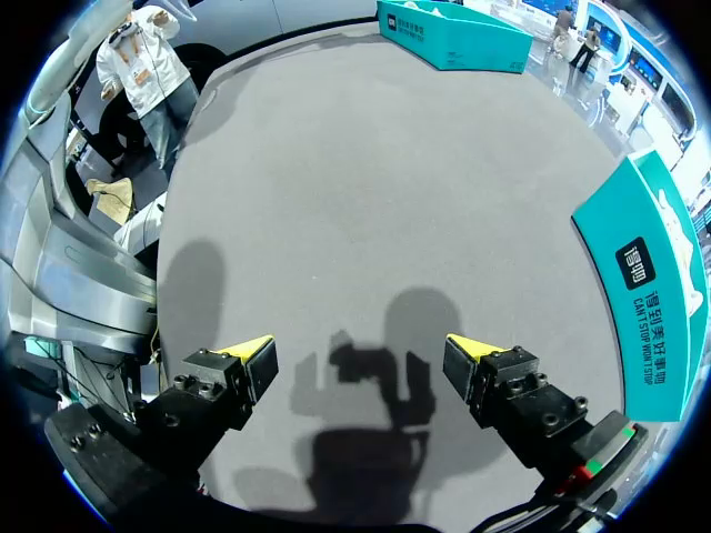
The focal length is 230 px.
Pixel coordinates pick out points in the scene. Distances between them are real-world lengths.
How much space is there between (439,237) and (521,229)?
4.38 inches

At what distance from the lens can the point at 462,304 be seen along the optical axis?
0.216 meters

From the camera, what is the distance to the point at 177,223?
0.295m

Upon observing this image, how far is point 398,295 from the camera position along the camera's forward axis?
226 mm

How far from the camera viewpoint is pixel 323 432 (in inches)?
7.13

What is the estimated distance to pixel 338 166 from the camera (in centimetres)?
29.4

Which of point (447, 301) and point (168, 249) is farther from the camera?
point (168, 249)

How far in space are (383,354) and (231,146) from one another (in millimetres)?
410

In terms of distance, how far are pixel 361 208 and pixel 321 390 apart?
0.200 metres

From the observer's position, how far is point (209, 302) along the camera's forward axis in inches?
9.53

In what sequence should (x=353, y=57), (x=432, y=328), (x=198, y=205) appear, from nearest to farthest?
(x=432, y=328) < (x=198, y=205) < (x=353, y=57)

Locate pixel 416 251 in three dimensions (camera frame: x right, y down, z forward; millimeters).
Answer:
(57, -5, 241)

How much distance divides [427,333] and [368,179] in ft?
0.627

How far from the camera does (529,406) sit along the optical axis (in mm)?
45

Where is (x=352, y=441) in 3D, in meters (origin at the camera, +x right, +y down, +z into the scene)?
(-0.008, 0.179, 0.176)

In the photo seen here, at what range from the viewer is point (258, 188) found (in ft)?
0.970

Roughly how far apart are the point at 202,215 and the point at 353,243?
0.238 meters

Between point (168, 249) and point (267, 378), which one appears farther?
point (168, 249)

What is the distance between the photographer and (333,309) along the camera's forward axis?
22.7cm

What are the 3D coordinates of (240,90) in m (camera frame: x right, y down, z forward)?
(-0.313, -0.431, 0.441)

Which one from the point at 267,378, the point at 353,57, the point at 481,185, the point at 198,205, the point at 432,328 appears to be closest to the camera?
the point at 267,378

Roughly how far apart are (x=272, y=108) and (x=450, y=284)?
44.1 cm

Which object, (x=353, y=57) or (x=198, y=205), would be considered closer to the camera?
(x=198, y=205)
